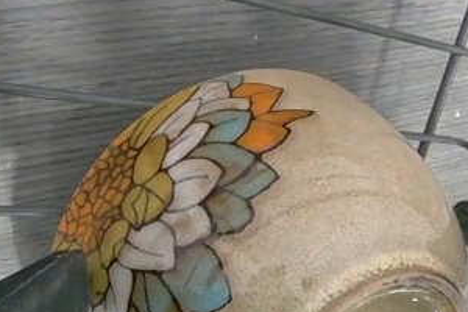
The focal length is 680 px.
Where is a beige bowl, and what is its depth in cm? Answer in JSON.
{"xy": [259, 220], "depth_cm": 12.9}
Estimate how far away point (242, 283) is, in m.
0.126
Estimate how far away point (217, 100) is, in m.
0.152
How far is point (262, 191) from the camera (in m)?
0.132
